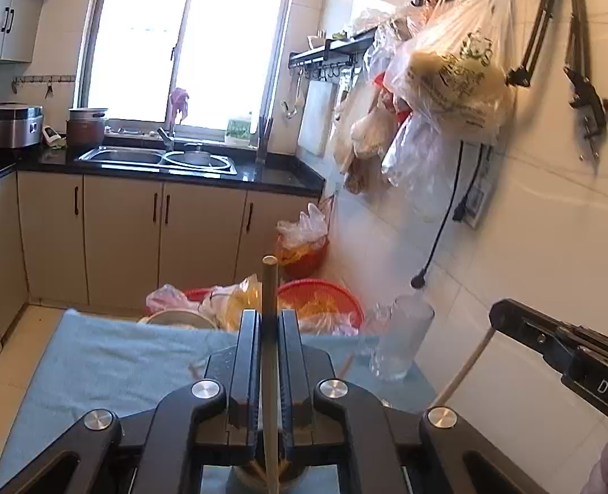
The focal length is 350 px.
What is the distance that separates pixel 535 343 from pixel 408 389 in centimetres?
50.8

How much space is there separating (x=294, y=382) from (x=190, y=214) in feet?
4.817

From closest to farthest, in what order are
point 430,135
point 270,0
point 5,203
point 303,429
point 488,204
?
point 303,429
point 488,204
point 430,135
point 5,203
point 270,0

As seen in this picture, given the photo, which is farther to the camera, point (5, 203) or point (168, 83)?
point (168, 83)

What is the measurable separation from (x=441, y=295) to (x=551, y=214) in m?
0.347

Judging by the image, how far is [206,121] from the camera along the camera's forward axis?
6.237 ft

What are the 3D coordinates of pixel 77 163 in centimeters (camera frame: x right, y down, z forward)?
(-97.6, -35.6, 125.1)

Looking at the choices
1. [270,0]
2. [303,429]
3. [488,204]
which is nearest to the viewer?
[303,429]

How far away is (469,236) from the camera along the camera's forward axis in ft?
2.358

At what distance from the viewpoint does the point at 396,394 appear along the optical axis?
59.0cm

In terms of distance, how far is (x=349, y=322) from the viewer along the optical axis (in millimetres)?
1014

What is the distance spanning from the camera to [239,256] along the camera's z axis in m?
1.607

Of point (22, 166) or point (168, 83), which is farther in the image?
point (168, 83)

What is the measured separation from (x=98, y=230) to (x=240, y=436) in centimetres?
158.4

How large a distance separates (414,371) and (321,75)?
57.54 inches

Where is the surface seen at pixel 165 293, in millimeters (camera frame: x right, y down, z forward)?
(-400, 139, 957)

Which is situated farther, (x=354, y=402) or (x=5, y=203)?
(x=5, y=203)

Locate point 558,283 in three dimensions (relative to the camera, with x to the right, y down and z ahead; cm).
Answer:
(44.6, 6.9, 48.7)

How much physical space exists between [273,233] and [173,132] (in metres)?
0.796

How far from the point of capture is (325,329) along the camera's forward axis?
3.334 feet

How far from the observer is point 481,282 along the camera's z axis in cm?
67.3

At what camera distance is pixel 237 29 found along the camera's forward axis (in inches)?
67.68

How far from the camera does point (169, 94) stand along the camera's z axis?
1730 millimetres
